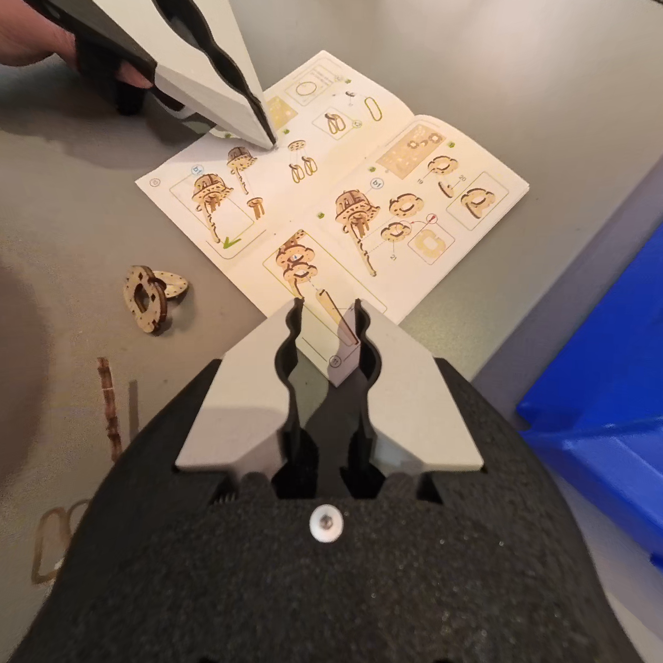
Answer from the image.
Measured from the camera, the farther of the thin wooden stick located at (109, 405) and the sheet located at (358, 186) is the sheet.
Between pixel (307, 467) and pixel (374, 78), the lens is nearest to pixel (307, 467).
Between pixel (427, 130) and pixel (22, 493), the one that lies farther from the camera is pixel (427, 130).
